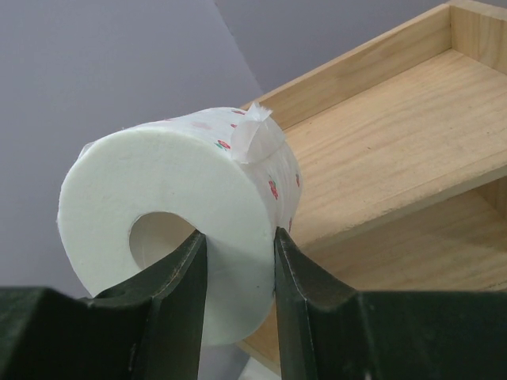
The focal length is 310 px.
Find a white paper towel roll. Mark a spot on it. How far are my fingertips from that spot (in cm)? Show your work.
Where the fingertips would meet: pixel (242, 232), depth ≈ 14.9 cm
White paper towel roll: pixel (150, 182), depth ≈ 12.7 cm
Ahead = object depth − fingertip depth = 12.7 − 14.9 = -2.2 cm
Right of the fingertips ≈ -3.7 cm
Down from the fingertips ≈ -2.3 cm
Distance = √(ahead² + right² + down²) = √((-2.2)² + (-3.7)² + (-2.3)²) = 4.9 cm
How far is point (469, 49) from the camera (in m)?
0.340
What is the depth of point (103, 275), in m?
0.147
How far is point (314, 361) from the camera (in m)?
0.056
